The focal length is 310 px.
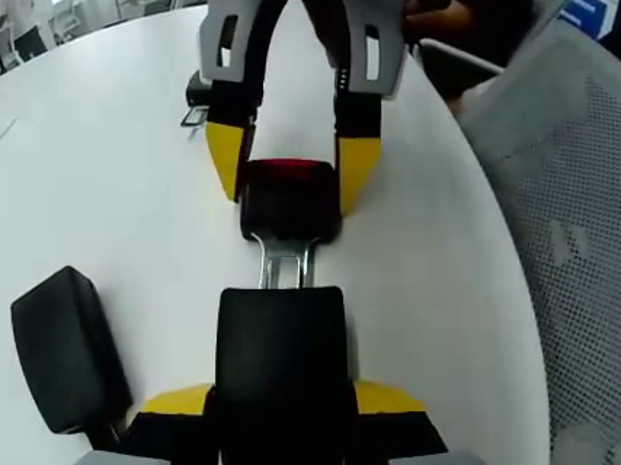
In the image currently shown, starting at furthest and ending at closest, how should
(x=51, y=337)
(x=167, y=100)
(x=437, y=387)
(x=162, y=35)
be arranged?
(x=162, y=35)
(x=167, y=100)
(x=437, y=387)
(x=51, y=337)

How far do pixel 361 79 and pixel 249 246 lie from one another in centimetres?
10.2

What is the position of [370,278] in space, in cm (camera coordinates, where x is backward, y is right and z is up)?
(-15.4, 3.1, -2.3)

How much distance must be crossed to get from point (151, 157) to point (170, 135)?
0.086 ft

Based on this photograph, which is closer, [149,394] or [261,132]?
[149,394]

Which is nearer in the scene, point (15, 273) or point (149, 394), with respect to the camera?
point (149, 394)

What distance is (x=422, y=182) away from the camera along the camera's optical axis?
0.197m

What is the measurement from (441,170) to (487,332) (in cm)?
11.6

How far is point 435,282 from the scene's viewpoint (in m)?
0.155

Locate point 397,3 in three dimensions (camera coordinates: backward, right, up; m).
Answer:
(-0.108, 0.043, 0.103)

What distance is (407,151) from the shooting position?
0.214m

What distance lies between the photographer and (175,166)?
194 millimetres

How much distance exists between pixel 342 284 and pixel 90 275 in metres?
0.141

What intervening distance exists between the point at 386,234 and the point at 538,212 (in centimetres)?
12.4

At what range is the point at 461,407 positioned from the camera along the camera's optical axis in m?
0.117

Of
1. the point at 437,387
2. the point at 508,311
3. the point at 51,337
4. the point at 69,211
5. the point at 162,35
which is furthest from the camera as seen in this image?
the point at 162,35

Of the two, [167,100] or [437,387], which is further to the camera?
[167,100]

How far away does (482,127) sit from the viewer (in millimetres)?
236

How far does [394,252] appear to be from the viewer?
0.164 m

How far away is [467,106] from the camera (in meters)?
0.261

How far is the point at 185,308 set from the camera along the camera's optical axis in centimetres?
13.9

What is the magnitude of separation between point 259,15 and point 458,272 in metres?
0.168

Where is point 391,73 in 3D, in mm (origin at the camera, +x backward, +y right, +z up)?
(-129, 40, 75)
